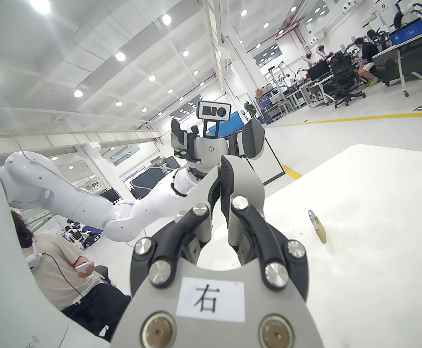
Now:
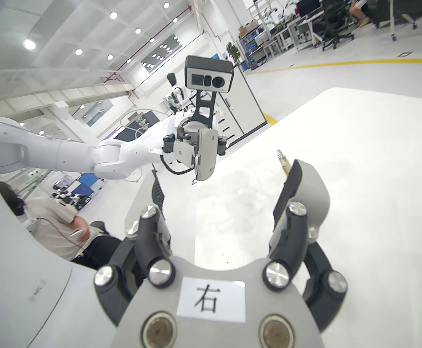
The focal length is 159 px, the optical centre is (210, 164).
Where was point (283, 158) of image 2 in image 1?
[315, 219]
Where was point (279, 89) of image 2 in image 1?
[296, 142]
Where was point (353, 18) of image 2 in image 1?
[362, 79]
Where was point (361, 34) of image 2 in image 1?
[372, 92]
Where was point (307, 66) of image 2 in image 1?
[321, 122]
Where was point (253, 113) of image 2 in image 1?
[270, 164]
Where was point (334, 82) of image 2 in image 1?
[352, 137]
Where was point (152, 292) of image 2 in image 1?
on the gripper
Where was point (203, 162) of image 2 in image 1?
moved
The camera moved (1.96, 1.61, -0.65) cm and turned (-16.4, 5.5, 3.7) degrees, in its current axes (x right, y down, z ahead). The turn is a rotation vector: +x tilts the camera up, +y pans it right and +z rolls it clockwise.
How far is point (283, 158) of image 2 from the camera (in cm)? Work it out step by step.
Same point in image 1: (315, 219)
Lens distortion: small
Corrected for the turn = (315, 219) rotated by (16.4, -5.5, -3.7) degrees = (292, 164)
Parallax in x = 292 - 283 = 9 px, too small to triangulate
Depth ≈ 36.1 cm
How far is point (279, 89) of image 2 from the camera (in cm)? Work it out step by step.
Same point in image 1: (296, 142)
Lens distortion: small
Corrected for the turn = (296, 142) rotated by (16.4, -5.5, -3.7) degrees = (281, 89)
Parallax in x = 281 - 279 = 2 px, too small to triangulate
Depth ≈ 298.7 cm
